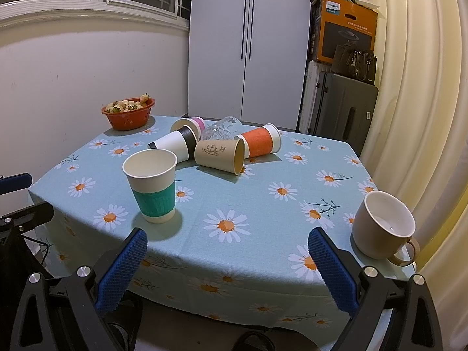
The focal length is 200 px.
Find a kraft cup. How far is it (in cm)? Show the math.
Location: (225, 154)
Endpoints: (194, 157), (244, 157)
Span in the image = 244 - 194 = 50 px
Actual span ≈ 10.0 cm
Distance from the camera = focal length × actual span / span in the image = 200 × 10.0 / 50 = 40.0 cm
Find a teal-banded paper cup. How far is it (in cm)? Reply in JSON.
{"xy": [160, 203], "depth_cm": 25.9}
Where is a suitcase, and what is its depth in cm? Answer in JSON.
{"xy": [345, 102], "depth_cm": 101.1}
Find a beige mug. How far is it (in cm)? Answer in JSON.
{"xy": [372, 226], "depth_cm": 20.4}
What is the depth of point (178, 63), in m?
1.47
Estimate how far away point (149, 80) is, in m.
1.16
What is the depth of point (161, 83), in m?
1.31
